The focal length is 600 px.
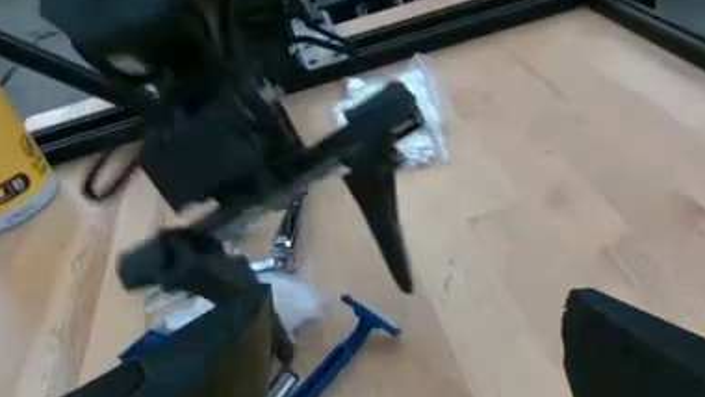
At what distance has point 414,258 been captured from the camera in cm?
41.8

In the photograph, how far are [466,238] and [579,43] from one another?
0.32 meters

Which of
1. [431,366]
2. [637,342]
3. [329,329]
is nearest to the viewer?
[637,342]

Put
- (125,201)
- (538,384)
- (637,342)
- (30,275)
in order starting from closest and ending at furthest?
(637,342)
(538,384)
(30,275)
(125,201)

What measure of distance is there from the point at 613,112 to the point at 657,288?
0.21 meters

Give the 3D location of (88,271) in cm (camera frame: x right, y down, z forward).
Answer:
(-22.1, 6.1, 49.9)

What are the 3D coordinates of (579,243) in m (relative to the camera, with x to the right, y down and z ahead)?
(0.149, 0.030, 0.392)

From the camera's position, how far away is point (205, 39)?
271 millimetres

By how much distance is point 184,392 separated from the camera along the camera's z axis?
0.216 feet

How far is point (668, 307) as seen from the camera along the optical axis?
0.34m

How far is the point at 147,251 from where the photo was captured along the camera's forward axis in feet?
1.05

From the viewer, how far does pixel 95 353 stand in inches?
16.32

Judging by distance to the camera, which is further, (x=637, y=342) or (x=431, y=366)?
(x=431, y=366)

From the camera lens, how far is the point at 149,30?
0.24 meters

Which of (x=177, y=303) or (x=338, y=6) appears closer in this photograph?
(x=177, y=303)

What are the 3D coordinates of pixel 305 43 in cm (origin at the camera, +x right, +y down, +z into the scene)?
(-5.7, -18.6, 72.4)

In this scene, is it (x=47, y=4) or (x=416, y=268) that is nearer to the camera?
(x=47, y=4)

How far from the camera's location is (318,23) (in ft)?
2.42

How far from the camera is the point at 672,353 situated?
0.246 feet

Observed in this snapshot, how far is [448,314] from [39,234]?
408mm

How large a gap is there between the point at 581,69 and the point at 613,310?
1.787ft

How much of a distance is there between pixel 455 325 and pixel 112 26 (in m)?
0.25

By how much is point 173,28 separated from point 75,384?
0.27m
